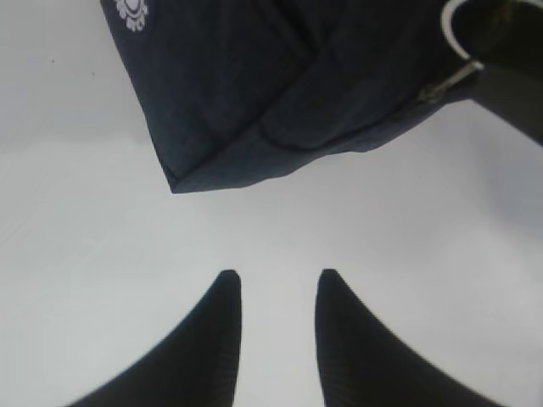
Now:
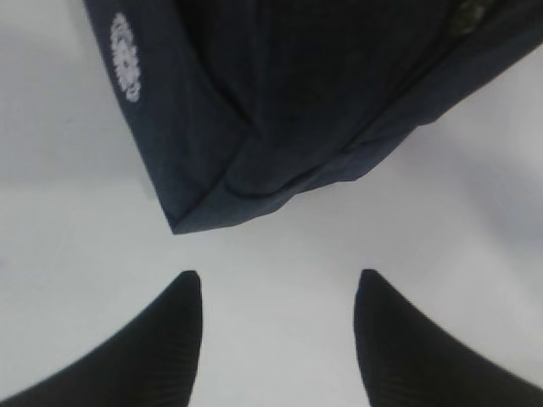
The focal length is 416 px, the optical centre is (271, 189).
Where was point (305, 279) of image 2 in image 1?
[310, 251]
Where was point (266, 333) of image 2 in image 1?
[267, 306]
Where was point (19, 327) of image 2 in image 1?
[2, 293]
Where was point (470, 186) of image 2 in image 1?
[492, 158]
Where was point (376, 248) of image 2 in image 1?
[387, 221]
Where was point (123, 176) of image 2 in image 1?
[115, 132]
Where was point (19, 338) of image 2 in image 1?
[2, 304]
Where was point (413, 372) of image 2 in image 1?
on the gripper
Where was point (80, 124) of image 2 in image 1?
[65, 69]
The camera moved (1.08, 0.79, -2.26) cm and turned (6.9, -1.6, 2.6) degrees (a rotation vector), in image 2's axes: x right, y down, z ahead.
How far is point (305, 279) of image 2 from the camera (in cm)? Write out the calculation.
In image 1: (310, 251)
Lens distortion: small
With the camera's turn undone = (310, 251) rotated by (-6.9, 1.6, -2.6) degrees = (327, 301)
Parallax in x = 327 - 305 = 22 px
Pixels from centre = 327 - 271 = 56 px
Depth = (focal length * move right - pixels from centre * move ahead) / parallax = (416 * 1.08 - 56 * (-2.26)) / 22 = (449.28 - (-126.56)) / 22 = 575.84 / 22 = 26.2 cm
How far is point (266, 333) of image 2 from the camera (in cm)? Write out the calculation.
In image 1: (267, 306)
Lens distortion: small
With the camera's turn undone = (267, 306) rotated by (-6.9, 1.6, -2.6) degrees = (285, 362)
Parallax in y = 362 - 333 = 29 px
Pixels from centre = 362 - 189 = 173 px
Depth = (focal length * move down - pixels from centre * move ahead) / parallax = (416 * 0.79 - 173 * (-2.26)) / 29 = (328.64 - (-390.98)) / 29 = 719.62 / 29 = 24.8 cm
